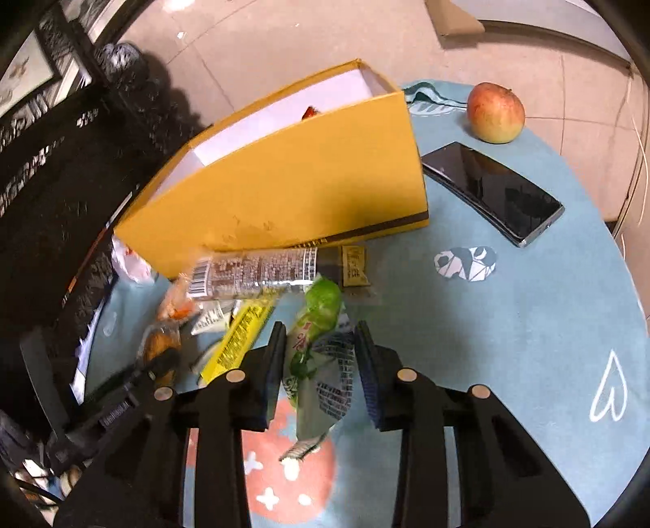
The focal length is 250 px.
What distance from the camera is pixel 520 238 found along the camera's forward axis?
14.3 centimetres

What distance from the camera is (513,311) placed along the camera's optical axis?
12.9 centimetres

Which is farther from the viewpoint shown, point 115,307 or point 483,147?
point 115,307

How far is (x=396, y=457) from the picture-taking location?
10.9 cm

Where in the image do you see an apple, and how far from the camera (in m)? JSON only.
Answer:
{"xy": [495, 111], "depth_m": 0.185}

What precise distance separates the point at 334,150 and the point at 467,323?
142 mm

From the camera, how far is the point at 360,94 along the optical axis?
29.1cm

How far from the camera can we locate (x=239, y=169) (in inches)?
6.32

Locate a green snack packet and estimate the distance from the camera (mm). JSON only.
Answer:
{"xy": [318, 337], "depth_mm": 112}

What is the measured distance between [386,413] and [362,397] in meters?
0.09

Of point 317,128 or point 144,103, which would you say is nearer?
point 317,128

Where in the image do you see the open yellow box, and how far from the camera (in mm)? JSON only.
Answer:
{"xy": [292, 182], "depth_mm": 170}

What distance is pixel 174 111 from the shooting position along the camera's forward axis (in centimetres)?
39.6

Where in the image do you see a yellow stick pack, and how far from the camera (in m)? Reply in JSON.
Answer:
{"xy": [237, 345], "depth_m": 0.185}

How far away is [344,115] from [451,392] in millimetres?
149

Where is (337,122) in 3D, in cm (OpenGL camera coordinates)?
(0.9, 8.6, -13.2)

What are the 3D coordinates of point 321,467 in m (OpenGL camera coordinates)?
(0.000, -0.127, -0.120)

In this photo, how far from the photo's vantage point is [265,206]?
18.9 cm

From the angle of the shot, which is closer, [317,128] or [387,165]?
[317,128]

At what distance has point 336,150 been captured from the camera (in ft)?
0.49

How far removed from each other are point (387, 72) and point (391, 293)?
453mm

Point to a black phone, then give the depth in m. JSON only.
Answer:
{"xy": [491, 190], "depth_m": 0.180}

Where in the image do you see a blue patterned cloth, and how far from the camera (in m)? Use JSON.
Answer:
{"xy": [527, 324], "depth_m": 0.119}
